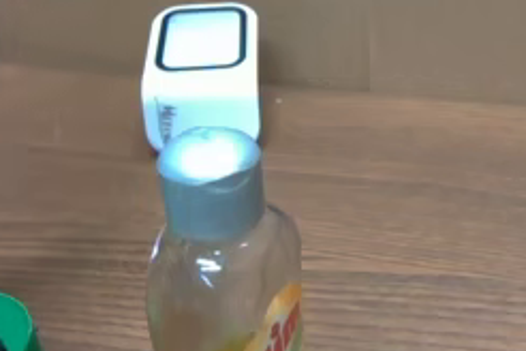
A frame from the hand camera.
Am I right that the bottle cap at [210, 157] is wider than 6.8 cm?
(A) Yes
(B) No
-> (B) No
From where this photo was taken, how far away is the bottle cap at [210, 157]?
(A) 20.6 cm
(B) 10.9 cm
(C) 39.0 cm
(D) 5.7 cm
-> (A) 20.6 cm
